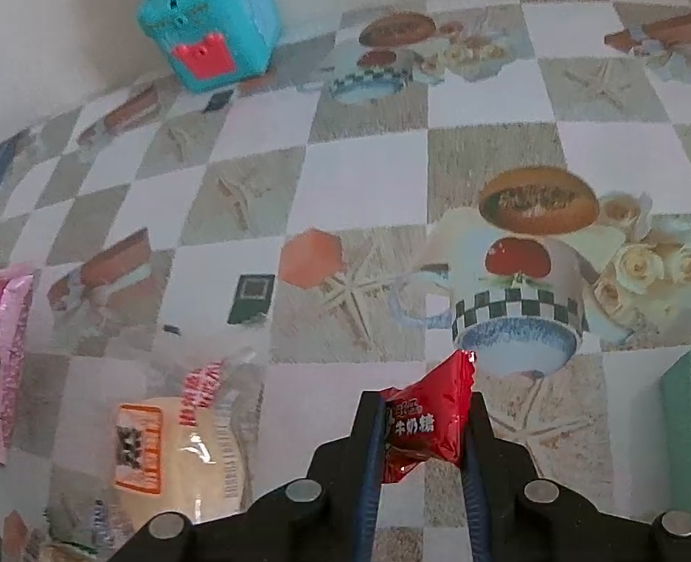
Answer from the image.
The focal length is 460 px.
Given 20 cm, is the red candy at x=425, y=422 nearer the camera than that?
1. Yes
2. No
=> 1
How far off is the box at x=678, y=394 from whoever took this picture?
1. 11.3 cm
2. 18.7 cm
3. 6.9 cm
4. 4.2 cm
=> 1
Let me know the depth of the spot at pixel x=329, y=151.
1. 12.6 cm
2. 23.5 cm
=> 2
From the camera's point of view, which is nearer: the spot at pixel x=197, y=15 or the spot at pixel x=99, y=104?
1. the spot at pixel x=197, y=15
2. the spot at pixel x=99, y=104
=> 1
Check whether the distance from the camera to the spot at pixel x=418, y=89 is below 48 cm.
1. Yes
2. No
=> 1
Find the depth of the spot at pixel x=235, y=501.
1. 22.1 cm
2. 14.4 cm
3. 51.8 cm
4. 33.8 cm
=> 2
